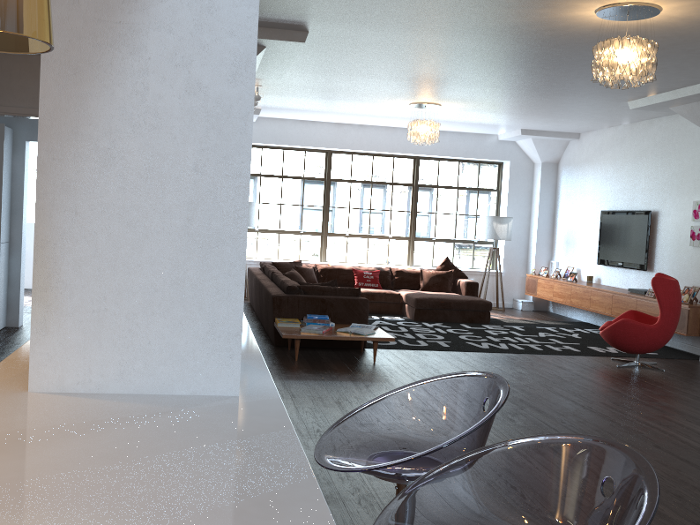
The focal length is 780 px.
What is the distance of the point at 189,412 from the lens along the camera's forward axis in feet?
6.86

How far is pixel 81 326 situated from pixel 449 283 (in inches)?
405

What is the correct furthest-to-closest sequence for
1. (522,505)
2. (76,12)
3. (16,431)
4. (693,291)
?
(693,291)
(76,12)
(16,431)
(522,505)

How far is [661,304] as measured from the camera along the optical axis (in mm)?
8173

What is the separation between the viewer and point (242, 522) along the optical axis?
1374mm

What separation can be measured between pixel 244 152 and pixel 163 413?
2.54 ft

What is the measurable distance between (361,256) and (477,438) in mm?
11853

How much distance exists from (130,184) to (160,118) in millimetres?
207

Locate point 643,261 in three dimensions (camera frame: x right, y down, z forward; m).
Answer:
(3.97, -0.01, 10.75)

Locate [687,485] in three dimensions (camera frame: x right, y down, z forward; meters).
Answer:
(1.91, 1.27, 4.53)

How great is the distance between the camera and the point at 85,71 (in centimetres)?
217

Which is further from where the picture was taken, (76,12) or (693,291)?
(693,291)

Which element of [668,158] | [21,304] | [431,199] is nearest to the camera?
[21,304]

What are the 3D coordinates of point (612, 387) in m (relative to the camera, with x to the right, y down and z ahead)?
(2.39, 1.14, 7.24)

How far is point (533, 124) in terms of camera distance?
475 inches

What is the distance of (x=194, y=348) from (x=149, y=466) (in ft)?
2.20

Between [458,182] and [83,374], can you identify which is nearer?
[83,374]

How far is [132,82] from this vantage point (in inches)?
86.5

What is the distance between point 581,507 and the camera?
1.50 metres

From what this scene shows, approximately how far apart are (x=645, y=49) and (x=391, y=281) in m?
7.27

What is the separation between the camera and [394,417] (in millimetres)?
2232

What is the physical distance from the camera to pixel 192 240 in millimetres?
2260

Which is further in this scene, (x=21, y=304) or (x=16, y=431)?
(x=21, y=304)
